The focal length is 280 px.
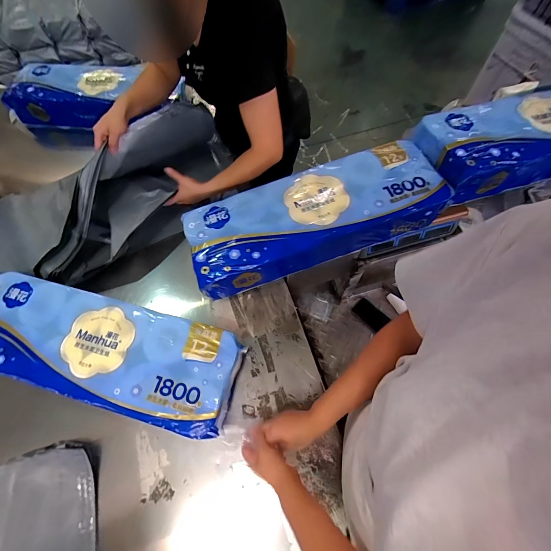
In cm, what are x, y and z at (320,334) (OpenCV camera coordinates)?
(16.0, 21.2, 102.0)

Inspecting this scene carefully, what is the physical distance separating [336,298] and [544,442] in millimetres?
913

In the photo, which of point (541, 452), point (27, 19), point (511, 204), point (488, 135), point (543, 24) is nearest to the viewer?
point (541, 452)

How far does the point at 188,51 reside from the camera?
2.208 feet

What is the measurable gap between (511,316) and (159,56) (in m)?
0.958

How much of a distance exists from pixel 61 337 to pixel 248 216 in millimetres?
484

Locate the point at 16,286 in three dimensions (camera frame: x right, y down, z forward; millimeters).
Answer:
(-604, 25, 663)

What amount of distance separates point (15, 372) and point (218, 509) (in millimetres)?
500

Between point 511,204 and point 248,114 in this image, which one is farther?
point 511,204

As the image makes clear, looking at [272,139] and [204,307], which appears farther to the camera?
[204,307]

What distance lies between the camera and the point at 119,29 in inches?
28.25

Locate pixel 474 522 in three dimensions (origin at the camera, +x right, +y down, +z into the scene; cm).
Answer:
(13.5, 16.8, 19.3)

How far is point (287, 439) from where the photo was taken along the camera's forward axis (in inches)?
19.54

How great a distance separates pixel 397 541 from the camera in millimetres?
229

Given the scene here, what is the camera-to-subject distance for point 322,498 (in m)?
0.569

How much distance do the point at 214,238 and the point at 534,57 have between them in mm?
2584

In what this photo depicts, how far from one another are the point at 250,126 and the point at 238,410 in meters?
0.645

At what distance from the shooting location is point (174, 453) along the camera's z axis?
61.4 centimetres

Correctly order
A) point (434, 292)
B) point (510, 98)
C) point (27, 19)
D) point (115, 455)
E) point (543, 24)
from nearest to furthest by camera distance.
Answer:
point (434, 292)
point (115, 455)
point (510, 98)
point (27, 19)
point (543, 24)

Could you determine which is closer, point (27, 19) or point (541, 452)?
point (541, 452)

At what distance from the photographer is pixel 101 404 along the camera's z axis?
55.4 centimetres

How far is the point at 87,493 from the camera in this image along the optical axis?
566 millimetres

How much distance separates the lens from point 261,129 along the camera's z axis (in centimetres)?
65.2
